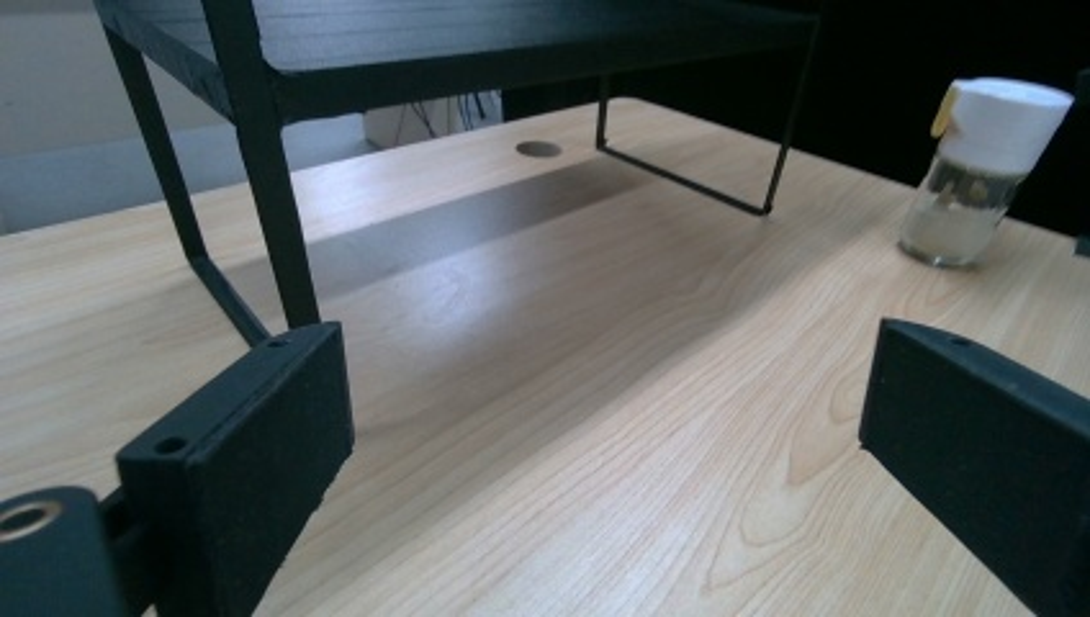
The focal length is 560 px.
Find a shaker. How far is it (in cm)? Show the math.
Position in the image: (980, 176)
Endpoints: (938, 144), (1016, 189)
Span in the image = √((1016 − 938)² + (189 − 144)²) = 90 px
Physical span ≈ 6.1 cm
Depth = focal length × physical span / span in the image = 560 × 6.1 / 90 = 38.0 cm
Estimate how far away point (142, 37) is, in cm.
22.8
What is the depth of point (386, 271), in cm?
38.4
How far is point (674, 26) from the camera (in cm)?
30.9
